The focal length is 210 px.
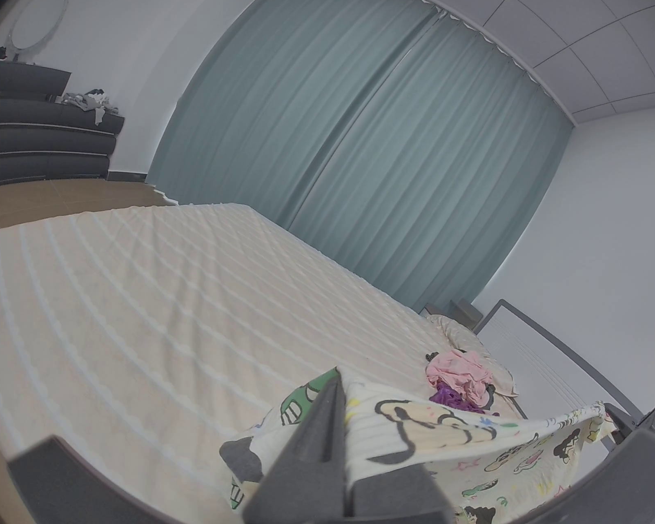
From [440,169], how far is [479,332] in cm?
130.7

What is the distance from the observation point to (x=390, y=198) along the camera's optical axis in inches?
59.46

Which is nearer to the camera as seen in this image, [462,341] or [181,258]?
[181,258]

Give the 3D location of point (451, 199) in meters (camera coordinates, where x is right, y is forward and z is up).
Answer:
(0.960, 1.453, 0.497)

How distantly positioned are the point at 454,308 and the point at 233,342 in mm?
1864

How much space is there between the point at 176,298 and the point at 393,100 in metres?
1.787

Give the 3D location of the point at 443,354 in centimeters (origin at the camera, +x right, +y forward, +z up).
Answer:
(49.4, 78.0, -39.7)

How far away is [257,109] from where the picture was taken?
56.83 inches

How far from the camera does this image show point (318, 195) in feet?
5.133

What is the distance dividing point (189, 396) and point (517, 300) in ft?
6.080

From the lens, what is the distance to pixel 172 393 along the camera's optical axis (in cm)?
23.8

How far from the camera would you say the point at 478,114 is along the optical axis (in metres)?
1.249

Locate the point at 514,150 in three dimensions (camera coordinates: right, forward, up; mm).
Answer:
(1568, 1272, 974)

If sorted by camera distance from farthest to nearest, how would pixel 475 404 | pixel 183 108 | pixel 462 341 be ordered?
pixel 183 108
pixel 462 341
pixel 475 404

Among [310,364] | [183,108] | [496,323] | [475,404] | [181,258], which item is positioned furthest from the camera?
[183,108]

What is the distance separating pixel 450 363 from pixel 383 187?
1.250 meters

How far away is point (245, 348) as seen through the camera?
0.404 m

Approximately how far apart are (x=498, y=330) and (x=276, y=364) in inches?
61.36

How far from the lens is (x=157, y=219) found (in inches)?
23.80

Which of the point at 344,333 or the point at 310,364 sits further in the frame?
the point at 344,333

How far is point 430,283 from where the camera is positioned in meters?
1.636

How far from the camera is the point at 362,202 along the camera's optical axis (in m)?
1.541

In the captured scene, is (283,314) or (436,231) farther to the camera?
(436,231)
